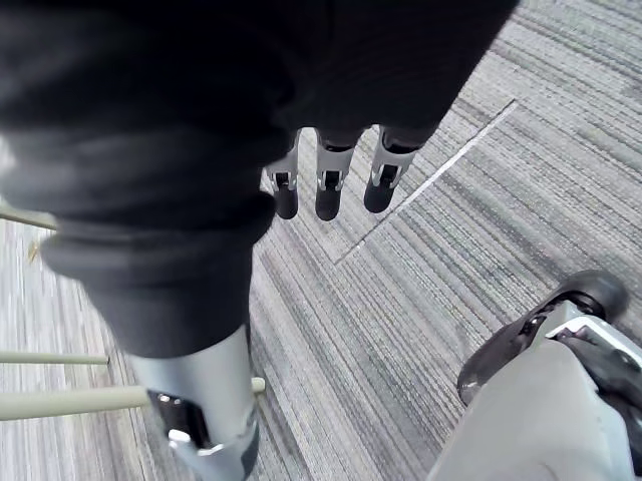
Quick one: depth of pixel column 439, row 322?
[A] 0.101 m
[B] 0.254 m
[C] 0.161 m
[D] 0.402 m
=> [D] 0.402 m
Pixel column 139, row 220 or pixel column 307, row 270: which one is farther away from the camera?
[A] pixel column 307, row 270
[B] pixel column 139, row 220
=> [A] pixel column 307, row 270
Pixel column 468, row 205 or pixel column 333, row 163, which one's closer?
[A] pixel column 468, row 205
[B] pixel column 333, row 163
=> [B] pixel column 333, row 163
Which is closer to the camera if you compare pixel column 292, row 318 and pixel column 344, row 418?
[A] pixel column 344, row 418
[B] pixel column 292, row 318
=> [A] pixel column 344, row 418
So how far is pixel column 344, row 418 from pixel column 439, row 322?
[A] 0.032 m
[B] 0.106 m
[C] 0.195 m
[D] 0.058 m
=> [C] 0.195 m
